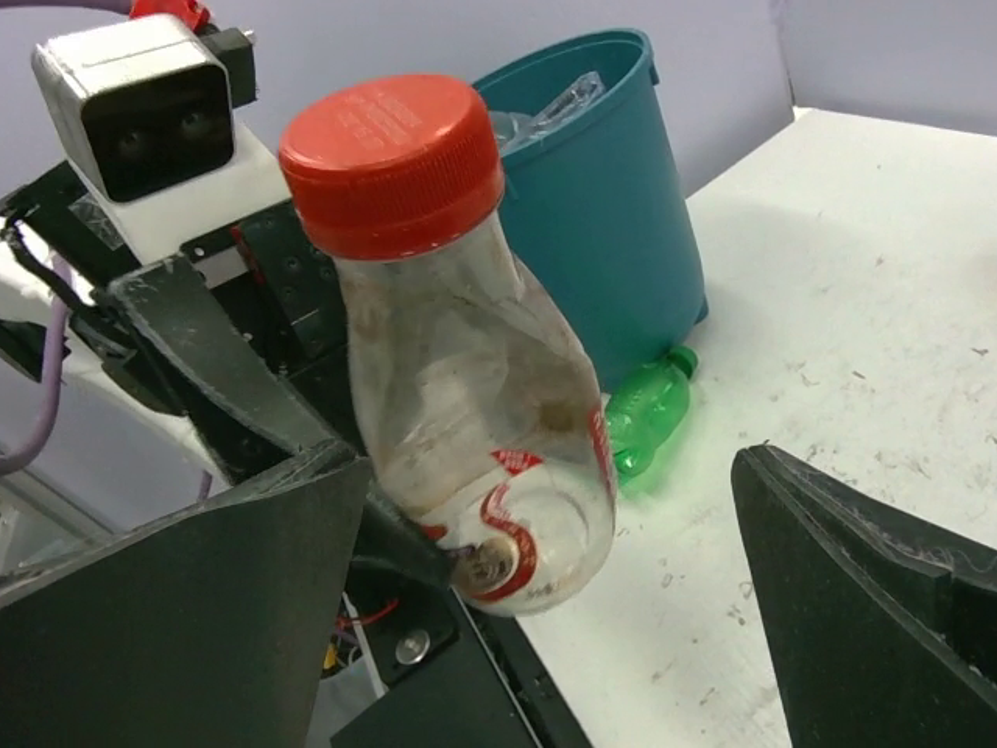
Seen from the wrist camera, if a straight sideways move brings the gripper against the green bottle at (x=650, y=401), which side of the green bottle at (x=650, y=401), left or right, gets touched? Left
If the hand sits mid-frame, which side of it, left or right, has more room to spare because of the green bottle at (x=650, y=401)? Left
